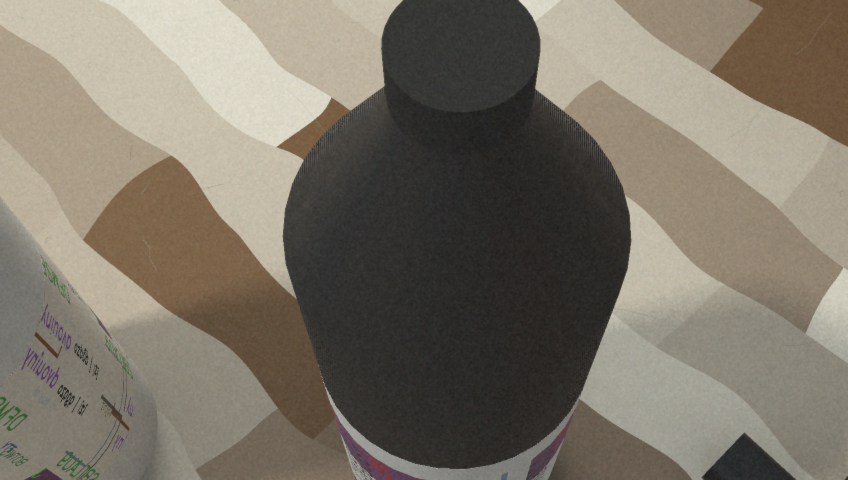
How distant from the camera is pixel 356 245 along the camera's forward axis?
0.245 meters

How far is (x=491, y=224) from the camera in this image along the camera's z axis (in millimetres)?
231

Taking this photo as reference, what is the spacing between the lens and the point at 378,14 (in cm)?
58.9

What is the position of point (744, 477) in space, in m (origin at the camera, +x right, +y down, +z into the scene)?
(0.133, 0.099, 0.456)

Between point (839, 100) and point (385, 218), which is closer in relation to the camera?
point (385, 218)

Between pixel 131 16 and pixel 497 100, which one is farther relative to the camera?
pixel 131 16

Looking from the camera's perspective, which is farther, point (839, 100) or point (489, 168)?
point (839, 100)

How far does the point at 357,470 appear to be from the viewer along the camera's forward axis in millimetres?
409

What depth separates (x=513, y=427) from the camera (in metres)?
0.298

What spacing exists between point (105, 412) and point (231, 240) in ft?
0.433

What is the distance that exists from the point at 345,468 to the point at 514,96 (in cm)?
31.6

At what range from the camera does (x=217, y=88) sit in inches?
22.49

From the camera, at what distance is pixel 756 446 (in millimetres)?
465

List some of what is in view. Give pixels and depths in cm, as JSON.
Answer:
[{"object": "bottle", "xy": [456, 253], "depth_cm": 23.4}]

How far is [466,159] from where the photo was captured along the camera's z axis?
0.216 m

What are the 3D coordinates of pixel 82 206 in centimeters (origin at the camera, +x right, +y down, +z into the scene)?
(-16.9, -1.7, 54.3)

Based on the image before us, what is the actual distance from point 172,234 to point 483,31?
35.7 centimetres

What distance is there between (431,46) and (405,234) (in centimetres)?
4.5
